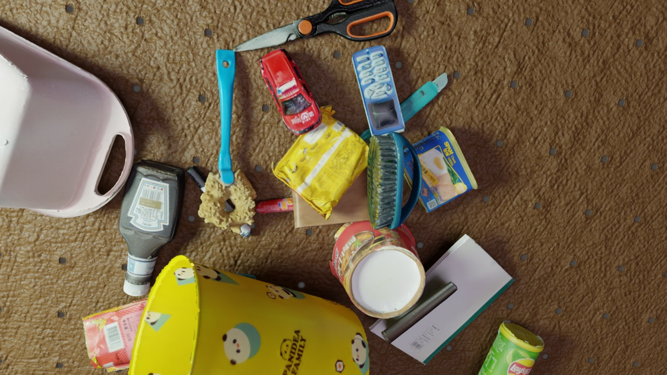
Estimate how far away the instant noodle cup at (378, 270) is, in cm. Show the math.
Endpoints: (368, 220), (369, 316)
Physical span ≈ 13.9 cm
Span in the image = sqrt((369 - 368)^2 + (316 - 220)^2) = 96 px
Focal length ≈ 480 px
Distance from the camera = focal length * physical span / span in the image = 480 * 13.9 / 96 = 69.5 cm
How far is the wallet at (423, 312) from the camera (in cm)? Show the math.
Endpoints: (384, 338), (455, 285)
Physical span ≈ 12.9 cm
Span in the image = sqrt((455 - 384)^2 + (338 - 285)^2) = 89 px
Distance from the camera = focal length * physical span / span in the image = 480 * 12.9 / 89 = 69.6 cm
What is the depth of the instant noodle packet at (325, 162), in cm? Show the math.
Endpoints: (351, 130), (298, 195)
Physical span ≈ 11.8 cm
Span in the image = sqrt((351 - 298)^2 + (195 - 130)^2) = 84 px
Distance from the camera = focal length * physical span / span in the image = 480 * 11.8 / 84 = 67.4 cm
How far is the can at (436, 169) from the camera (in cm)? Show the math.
Endpoints: (420, 140), (451, 201)
Physical span ≈ 10.0 cm
Span in the image = sqrt((451 - 420)^2 + (201 - 140)^2) = 68 px
Distance from the camera = focal length * physical span / span in the image = 480 * 10.0 / 68 = 70.6 cm
